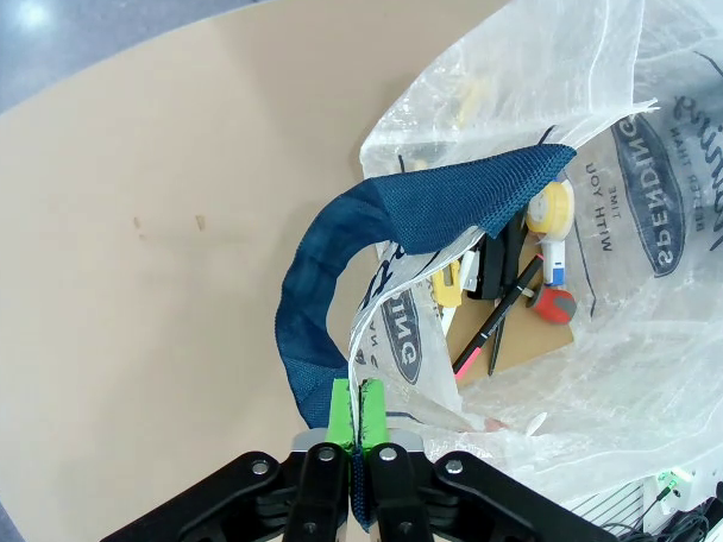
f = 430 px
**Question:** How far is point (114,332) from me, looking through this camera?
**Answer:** ~34.0 centimeters

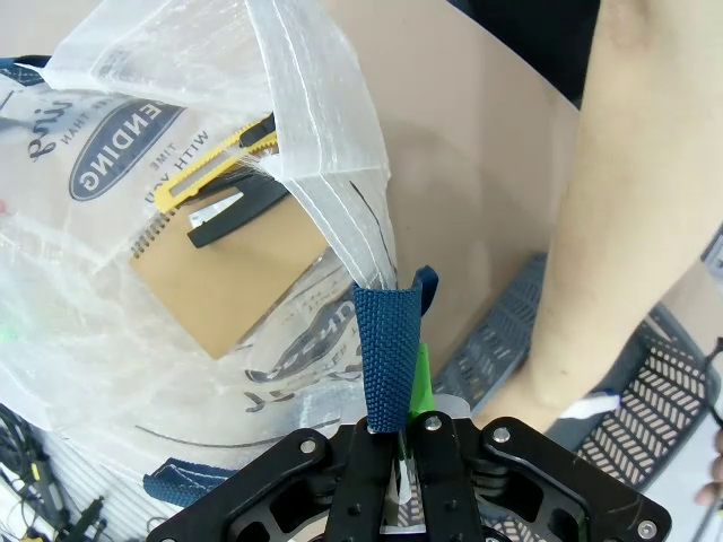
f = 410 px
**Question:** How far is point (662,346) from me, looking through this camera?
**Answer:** ~37.9 centimeters

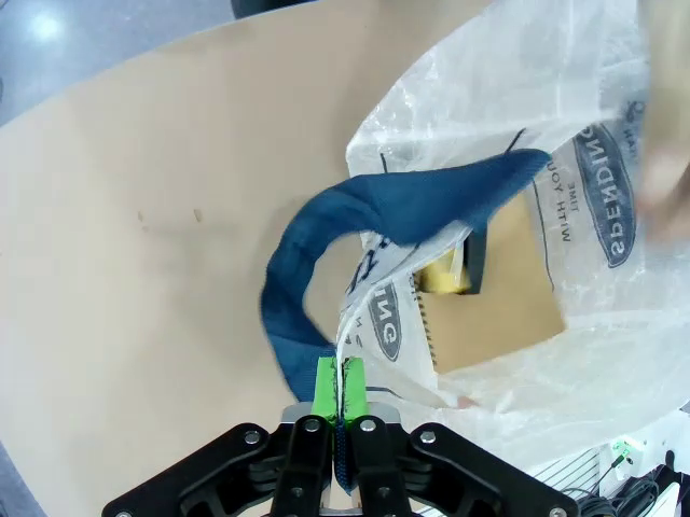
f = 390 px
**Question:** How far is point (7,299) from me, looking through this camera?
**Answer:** ~31.4 centimeters

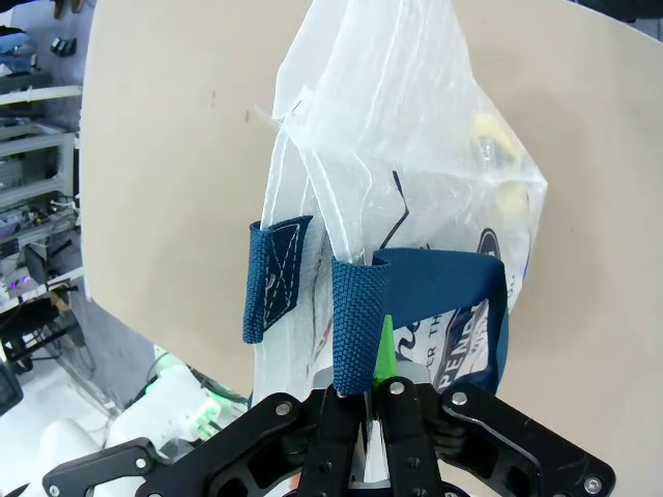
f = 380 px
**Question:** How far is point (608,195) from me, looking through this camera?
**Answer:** ~27.2 centimeters

